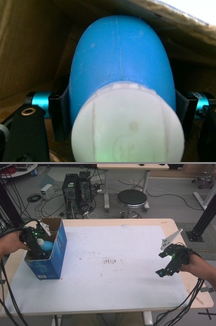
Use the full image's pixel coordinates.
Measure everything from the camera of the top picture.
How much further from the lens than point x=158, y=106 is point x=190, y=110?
2.2 centimeters

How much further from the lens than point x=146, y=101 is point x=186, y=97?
2.2 centimeters

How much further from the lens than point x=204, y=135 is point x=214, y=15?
12.7 centimeters

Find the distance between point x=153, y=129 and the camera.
5.6 centimeters

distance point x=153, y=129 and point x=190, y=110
3.8 centimeters

